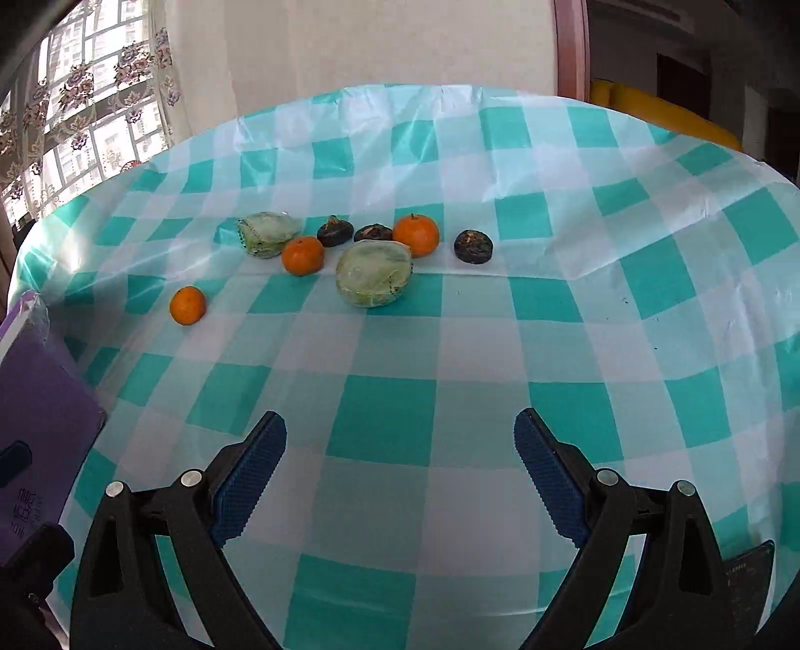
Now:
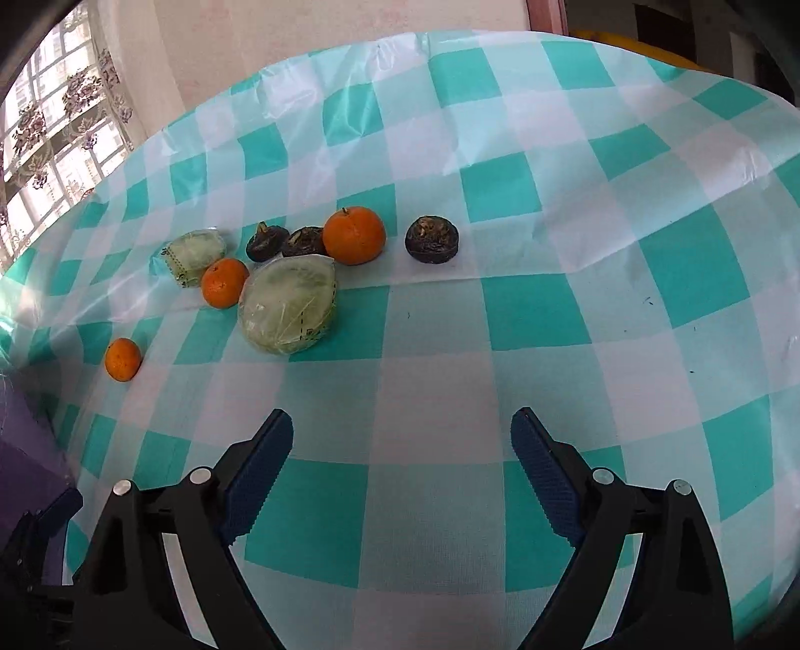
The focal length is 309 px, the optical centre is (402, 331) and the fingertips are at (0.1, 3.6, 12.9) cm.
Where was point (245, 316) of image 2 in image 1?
[341, 274]
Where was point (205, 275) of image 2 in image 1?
[287, 246]
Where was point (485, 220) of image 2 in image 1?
[511, 239]
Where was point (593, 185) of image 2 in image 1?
[591, 220]
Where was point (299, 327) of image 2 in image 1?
[388, 285]
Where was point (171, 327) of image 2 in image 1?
[238, 287]
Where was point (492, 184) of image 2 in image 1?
[518, 213]
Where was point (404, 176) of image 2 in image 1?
[452, 199]
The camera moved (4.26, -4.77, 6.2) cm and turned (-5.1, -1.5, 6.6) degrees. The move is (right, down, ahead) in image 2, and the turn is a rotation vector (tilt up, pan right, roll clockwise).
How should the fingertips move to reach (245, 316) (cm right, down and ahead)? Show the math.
Match in image 1: (341, 274)
Lens distortion: too large to triangulate
Depth: about 15.5 cm
Right of the camera: about -8.7 cm
Down from the camera: about -0.9 cm
From the fingertips = (right, down, depth) - fingertips = (-8.7, -0.9, 15.5) - (0.1, 3.6, 12.9) = (-8.8, -4.5, 2.6) cm
Between the fingers? no
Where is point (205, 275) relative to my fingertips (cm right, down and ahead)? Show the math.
Match in image 1: (287, 246)
Lens distortion: too large to triangulate
Depth: about 20.2 cm
Right of the camera: about -15.3 cm
Down from the camera: about -4.4 cm
From the fingertips = (right, down, depth) - fingertips = (-15.3, -4.4, 20.2) - (0.1, 3.6, 12.9) = (-15.4, -8.0, 7.3) cm
Between the fingers? no
